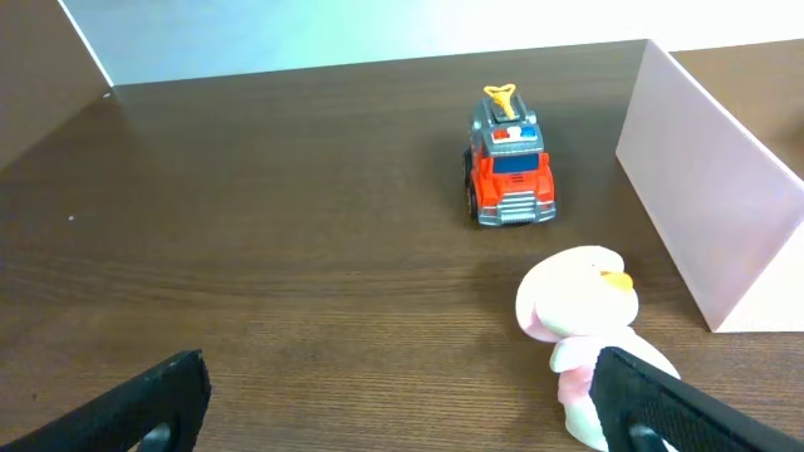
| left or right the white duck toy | right |
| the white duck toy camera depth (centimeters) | 21.5 |
